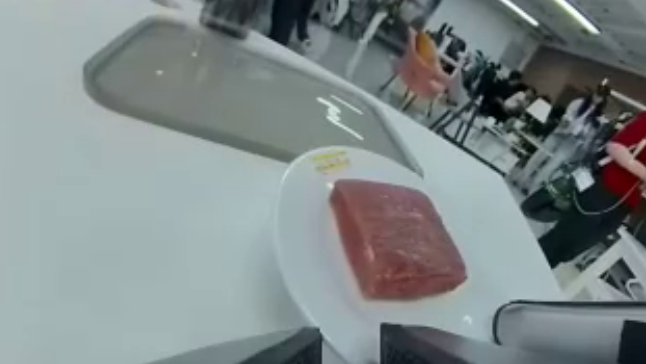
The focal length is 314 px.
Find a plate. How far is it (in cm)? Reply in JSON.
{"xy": [304, 244], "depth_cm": 13.2}
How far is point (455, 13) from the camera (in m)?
4.69
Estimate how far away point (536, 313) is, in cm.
13.1
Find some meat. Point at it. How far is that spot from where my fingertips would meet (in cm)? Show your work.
Where the fingertips would meet: pixel (373, 313), depth ≈ 11.0 cm
Meat: pixel (398, 240), depth ≈ 14.1 cm
Forward = object depth − fingertip depth = 14.1 − 11.0 = 3.1 cm
Right of the fingertips ≈ 1.3 cm
Down from the fingertips ≈ -2.1 cm
Distance = √(forward² + right² + down²) = √(3.1² + 1.3² + (-2.1)²) = 4.0 cm
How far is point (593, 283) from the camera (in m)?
1.05
